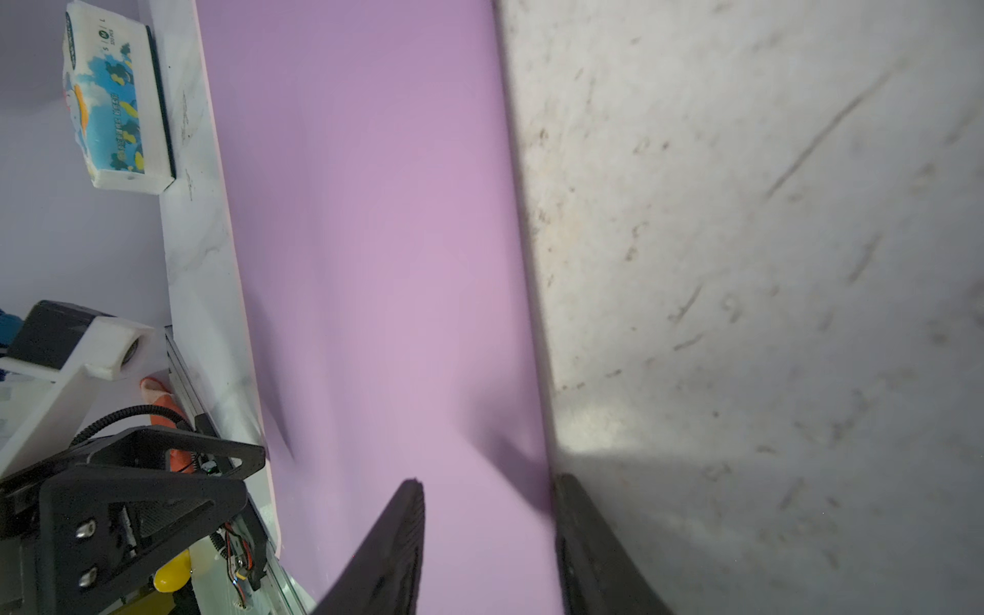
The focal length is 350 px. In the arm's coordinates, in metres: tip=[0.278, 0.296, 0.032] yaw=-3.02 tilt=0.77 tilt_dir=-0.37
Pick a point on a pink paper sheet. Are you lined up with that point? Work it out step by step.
Pink paper sheet: at (360, 101)
Where the gripper would land if lowered vertically: (510, 471)
Offset right in the image ≈ -0.060 m
Offset up in the image ≈ 0.111 m
Image right, in the arm's axes = (cos(yaw), sin(yaw)) = (cos(-3.02), sin(-3.02)) = (-0.993, -0.121)
Image up, in the arm's axes = (-sin(yaw), cos(yaw)) = (0.121, -0.993)
Move = offset right × image right + offset up × image up = -0.060 × (-0.993, -0.121) + 0.111 × (0.121, -0.993) = (0.073, -0.103) m
New position = tip + move = (0.278, 0.296) + (0.073, -0.103) = (0.351, 0.193) m
Distance to move = √(0.073² + (-0.103)²) = 0.126 m
Lined up (within 0.02 m)? 0.126 ≥ 0.02, so no
